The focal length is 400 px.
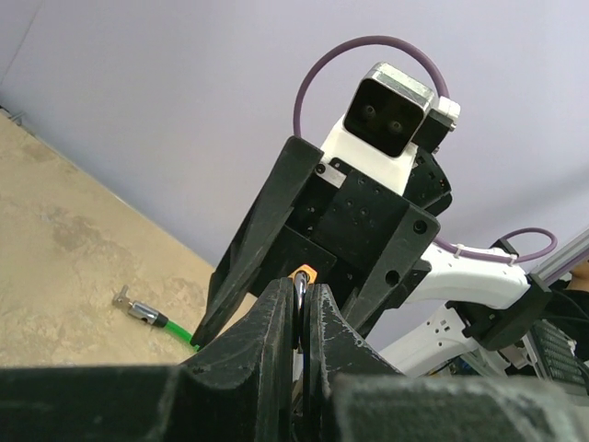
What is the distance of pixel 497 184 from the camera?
2.412 ft

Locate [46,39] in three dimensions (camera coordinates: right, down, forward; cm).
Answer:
(-44.4, -32.6, 74.1)

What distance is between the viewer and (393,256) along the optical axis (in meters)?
0.216

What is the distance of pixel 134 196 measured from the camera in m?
0.845

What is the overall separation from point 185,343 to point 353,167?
0.511 metres

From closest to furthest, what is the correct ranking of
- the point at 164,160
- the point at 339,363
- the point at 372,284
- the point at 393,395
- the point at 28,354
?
the point at 393,395 < the point at 339,363 < the point at 372,284 < the point at 28,354 < the point at 164,160

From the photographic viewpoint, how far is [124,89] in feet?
2.492

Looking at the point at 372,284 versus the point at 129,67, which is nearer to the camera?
the point at 372,284

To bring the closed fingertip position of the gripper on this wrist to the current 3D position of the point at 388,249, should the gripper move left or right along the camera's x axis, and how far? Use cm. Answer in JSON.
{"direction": "right", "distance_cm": 4.9}

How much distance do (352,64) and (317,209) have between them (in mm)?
526

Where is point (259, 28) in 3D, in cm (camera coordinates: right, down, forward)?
(-6.0, -33.1, 68.6)

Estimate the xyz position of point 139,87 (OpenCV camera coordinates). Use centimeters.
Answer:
(-28.5, -24.8, 75.4)

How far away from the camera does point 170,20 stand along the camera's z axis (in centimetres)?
70.1

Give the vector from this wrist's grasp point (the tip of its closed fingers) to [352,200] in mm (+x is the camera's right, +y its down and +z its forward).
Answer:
(32, -37, 87)

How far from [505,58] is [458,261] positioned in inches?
16.98

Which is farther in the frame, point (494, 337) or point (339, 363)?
point (494, 337)

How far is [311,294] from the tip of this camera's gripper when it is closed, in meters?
0.027

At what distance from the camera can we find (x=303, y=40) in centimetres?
68.5

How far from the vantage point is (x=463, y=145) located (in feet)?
2.342

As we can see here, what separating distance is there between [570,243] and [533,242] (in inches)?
2.94

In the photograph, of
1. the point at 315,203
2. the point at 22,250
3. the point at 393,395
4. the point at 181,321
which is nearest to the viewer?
the point at 393,395

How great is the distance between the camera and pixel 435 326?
0.575 meters

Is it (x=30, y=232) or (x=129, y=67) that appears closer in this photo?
(x=30, y=232)

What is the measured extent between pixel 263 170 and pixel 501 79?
460 mm

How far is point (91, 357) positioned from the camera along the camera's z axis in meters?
0.530

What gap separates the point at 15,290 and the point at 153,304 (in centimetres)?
19.0

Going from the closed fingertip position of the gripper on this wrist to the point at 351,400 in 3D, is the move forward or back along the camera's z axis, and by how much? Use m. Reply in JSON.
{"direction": "back", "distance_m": 0.116}
